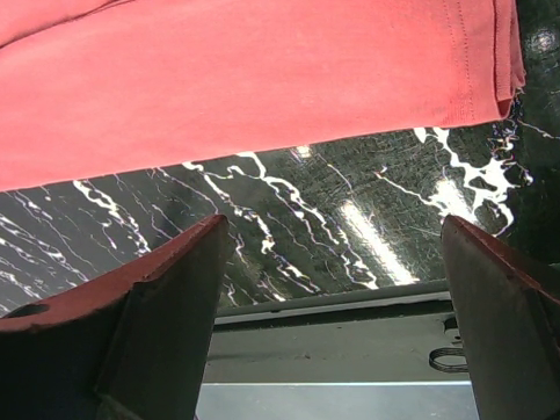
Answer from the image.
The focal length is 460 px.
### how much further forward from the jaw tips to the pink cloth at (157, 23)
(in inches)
About 5.7in along the axis.

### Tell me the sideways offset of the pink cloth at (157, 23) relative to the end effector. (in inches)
That's 3.9in to the left.

